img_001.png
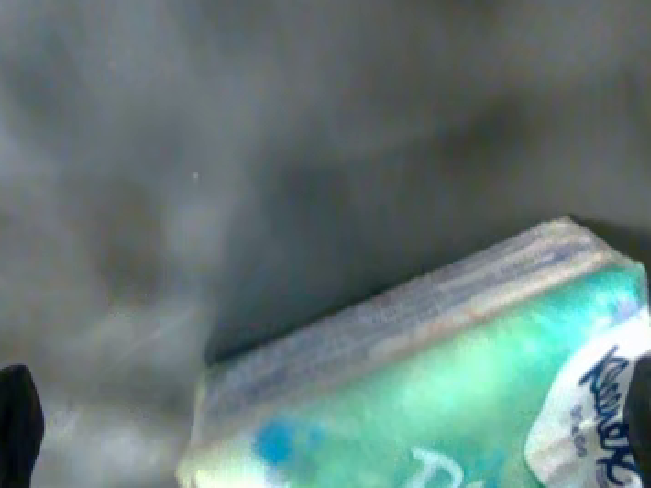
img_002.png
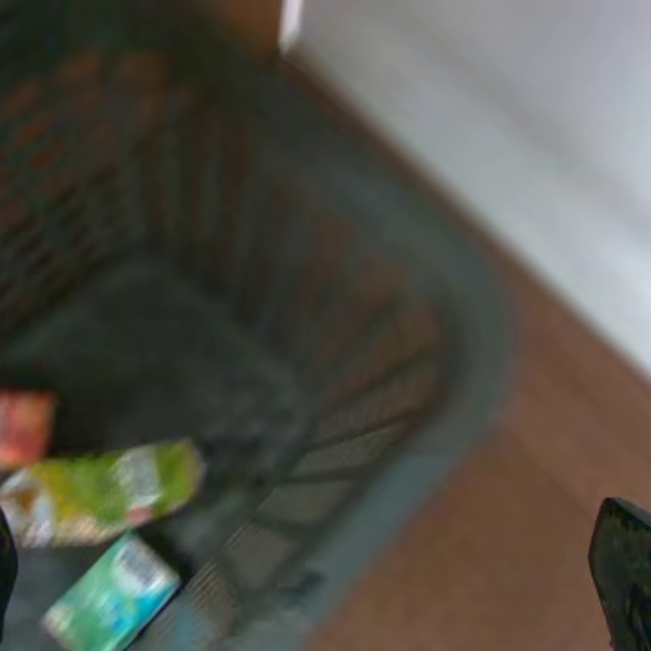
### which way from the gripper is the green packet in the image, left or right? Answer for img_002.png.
left

